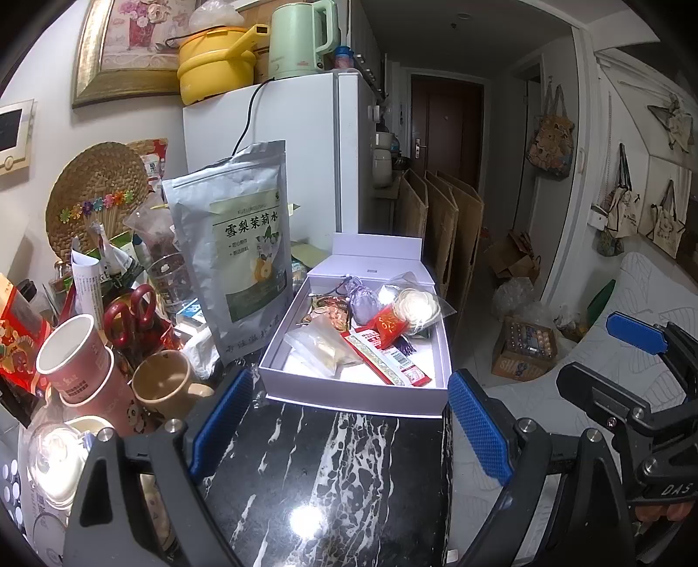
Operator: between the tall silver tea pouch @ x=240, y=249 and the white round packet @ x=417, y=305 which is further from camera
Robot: The white round packet.
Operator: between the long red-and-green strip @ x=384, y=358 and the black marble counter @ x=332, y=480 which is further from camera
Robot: The long red-and-green strip.
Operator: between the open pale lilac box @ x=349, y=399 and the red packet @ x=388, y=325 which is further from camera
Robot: The red packet.
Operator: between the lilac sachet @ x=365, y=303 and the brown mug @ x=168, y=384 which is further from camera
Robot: The lilac sachet.
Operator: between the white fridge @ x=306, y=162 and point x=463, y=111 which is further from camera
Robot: Point x=463, y=111.
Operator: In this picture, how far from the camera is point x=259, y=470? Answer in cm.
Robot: 23.2 cm.
